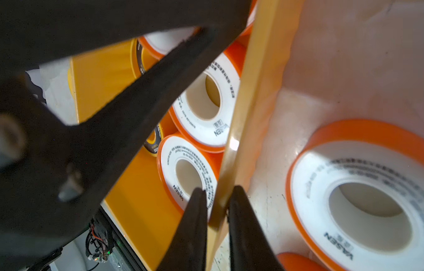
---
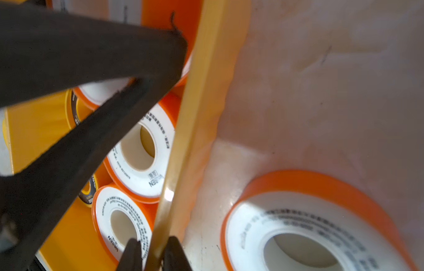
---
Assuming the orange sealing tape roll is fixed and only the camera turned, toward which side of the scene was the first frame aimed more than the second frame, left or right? Left.
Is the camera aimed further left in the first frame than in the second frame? Yes.
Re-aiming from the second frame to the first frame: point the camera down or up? Down.
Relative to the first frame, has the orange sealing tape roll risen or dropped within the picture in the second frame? Dropped.
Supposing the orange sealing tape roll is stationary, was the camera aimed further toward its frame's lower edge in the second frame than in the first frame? No.
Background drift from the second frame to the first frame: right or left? Right.
